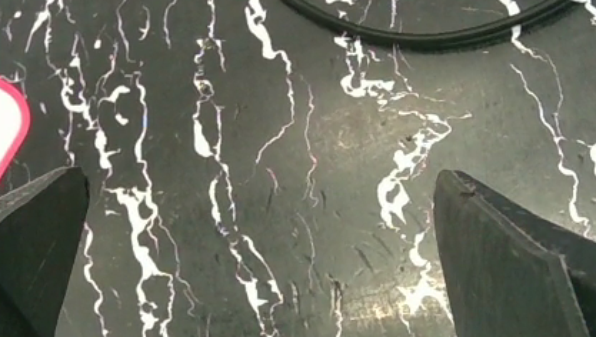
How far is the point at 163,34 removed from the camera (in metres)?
0.419

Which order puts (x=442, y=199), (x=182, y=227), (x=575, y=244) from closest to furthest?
(x=575, y=244) < (x=442, y=199) < (x=182, y=227)

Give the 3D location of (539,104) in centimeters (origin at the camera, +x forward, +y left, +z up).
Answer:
(32.5, -12.7, 3.4)

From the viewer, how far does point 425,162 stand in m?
0.336

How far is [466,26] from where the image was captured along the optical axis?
1.148 ft

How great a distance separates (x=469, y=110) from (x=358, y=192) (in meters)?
0.075

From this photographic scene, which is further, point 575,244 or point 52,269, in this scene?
point 52,269

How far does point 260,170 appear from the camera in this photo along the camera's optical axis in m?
0.366

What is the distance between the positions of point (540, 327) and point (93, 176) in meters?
0.354

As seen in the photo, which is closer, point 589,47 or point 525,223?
point 525,223

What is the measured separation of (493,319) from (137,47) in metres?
0.361

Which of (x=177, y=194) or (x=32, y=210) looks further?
(x=177, y=194)

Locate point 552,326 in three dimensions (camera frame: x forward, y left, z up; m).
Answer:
(0.088, -0.035, -0.022)

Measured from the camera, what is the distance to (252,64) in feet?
1.276

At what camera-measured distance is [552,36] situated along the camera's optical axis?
33.4cm

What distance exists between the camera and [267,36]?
1.285 feet

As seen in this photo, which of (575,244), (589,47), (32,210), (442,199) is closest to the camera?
(575,244)

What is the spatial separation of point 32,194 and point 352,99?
257 millimetres

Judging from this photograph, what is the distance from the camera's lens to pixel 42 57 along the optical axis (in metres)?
0.450

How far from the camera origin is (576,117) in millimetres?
317

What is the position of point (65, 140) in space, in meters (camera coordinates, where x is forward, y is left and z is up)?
(0.419, 0.159, 0.019)

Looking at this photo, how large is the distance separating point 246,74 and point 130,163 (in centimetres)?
9.3

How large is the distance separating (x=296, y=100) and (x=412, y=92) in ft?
0.227
